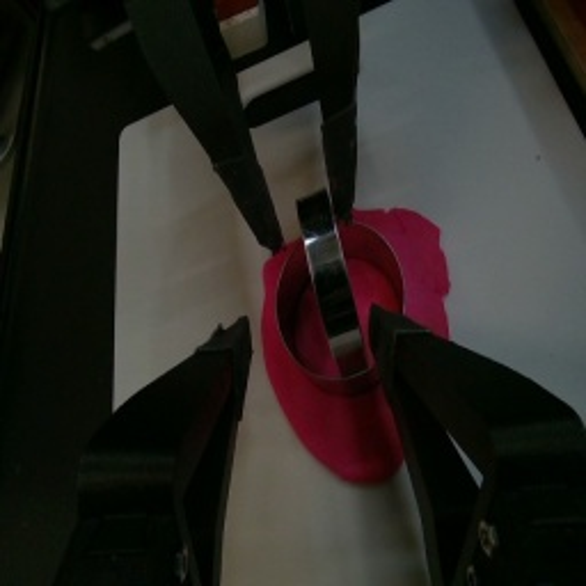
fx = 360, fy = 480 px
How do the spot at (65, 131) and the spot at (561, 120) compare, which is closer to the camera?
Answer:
Between the spot at (65, 131) and the spot at (561, 120), the one closer to the camera is the spot at (561, 120).
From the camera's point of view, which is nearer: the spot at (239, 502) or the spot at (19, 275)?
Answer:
Measured from the camera, the closer of the spot at (239, 502) and the spot at (19, 275) is the spot at (239, 502).
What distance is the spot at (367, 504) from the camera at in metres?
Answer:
The estimated depth of the spot at (367, 504) from the camera is 0.173 metres.
